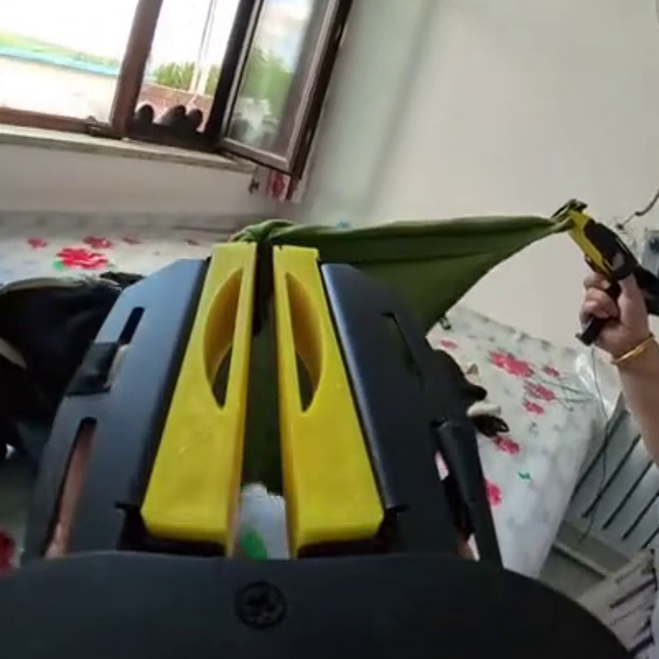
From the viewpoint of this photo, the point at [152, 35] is 65.5 inches away.
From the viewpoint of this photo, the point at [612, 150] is 62.8 inches away.
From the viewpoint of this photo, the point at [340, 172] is 89.1 inches away.
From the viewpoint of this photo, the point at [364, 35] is 77.7 inches away.
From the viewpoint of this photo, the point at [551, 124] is 66.7 inches away.
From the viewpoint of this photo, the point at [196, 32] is 72.7 inches away.
